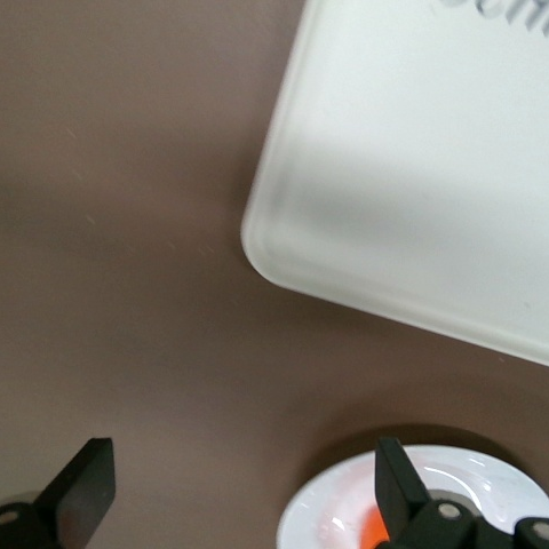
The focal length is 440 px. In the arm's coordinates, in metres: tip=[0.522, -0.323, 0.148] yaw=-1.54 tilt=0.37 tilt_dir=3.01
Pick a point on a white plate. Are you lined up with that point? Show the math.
White plate: pixel (324, 517)
Spot straight below the gripper: (269, 276)
Error right in the picture ≈ 0.041 m
Error up in the picture ≈ -0.223 m
Picture right, in the arm's axes = (cos(yaw), sin(yaw)) = (cos(-1.54), sin(-1.54)) = (0.031, -1.000)
Picture up, in the arm's axes = (-sin(yaw), cos(yaw)) = (1.000, 0.031)
Move = error right × picture right + error up × picture up = 0.041 × (0.031, -1.000) + (-0.223) × (1.000, 0.031) = (-0.222, -0.048) m
New position = tip + move = (0.522, -0.323) + (-0.222, -0.048) = (0.300, -0.371) m
Length of the move = √((-0.222)² + (-0.048)²) = 0.227 m
Lined up (within 0.02 m)? 0.227 ≥ 0.02, so no
